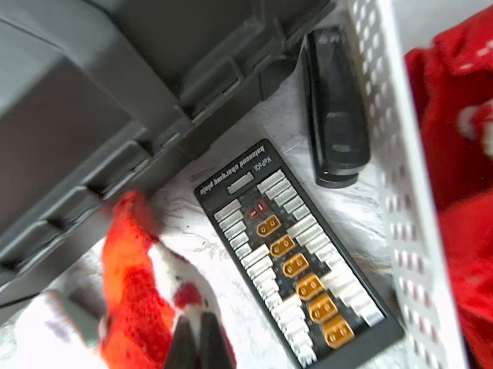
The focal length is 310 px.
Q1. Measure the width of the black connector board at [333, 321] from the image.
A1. 6.4 cm

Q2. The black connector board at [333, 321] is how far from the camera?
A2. 19.0 cm

